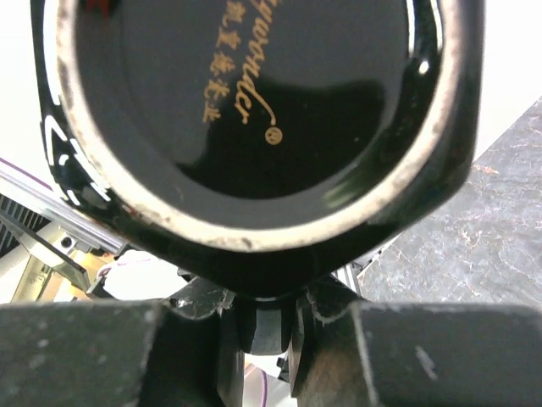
If I'm looking through this camera, how far away is the spot at pixel (x=398, y=199)? Report lengths in mm.
I'd say 74 mm.
If I'm looking through this camera, how far away is the spot at pixel (x=504, y=28)? Report lengths in mm.
I'd say 553 mm.
If I'm looking through this camera, how far away is the spot at pixel (x=364, y=228)? Report lengths in mm.
I'd say 75 mm.
